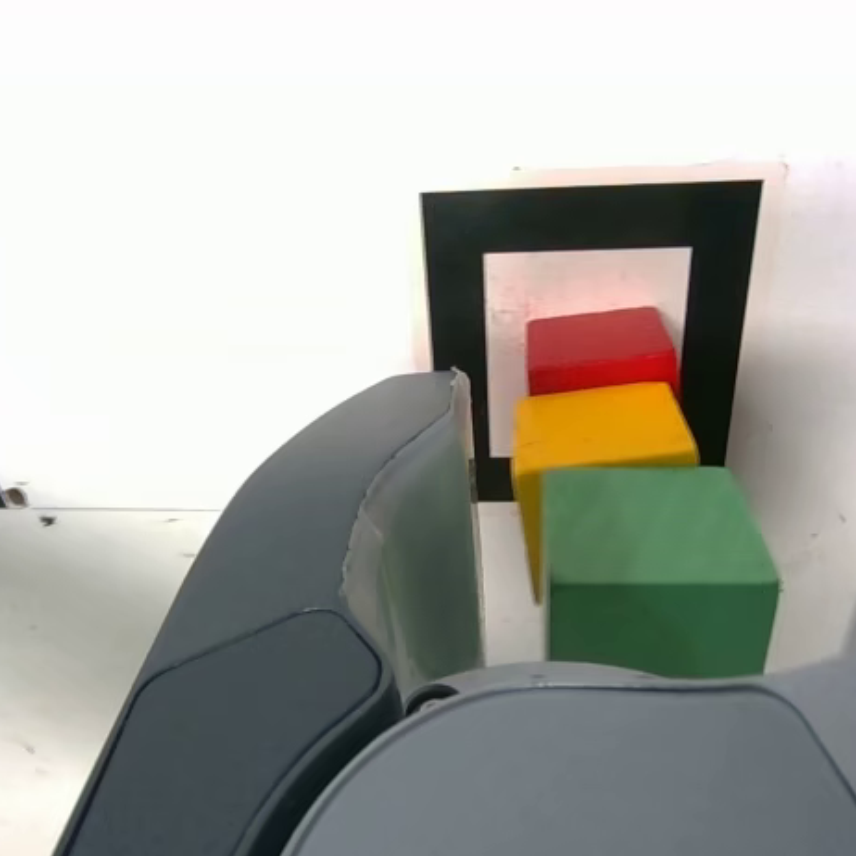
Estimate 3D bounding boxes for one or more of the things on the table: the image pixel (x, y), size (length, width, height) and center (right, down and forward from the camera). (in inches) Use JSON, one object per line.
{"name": "red block", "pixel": [617, 347], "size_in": [1.6, 0.5, 1.5], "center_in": [1.9, -1.0, 8.1]}

